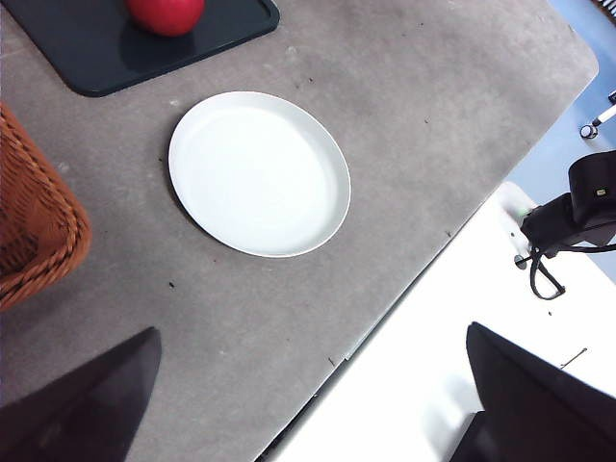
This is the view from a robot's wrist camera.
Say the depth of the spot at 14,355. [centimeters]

31

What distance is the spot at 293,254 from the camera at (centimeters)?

42

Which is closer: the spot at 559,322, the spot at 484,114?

spot at 559,322

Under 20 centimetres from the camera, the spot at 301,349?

nope

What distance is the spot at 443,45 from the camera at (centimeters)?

67

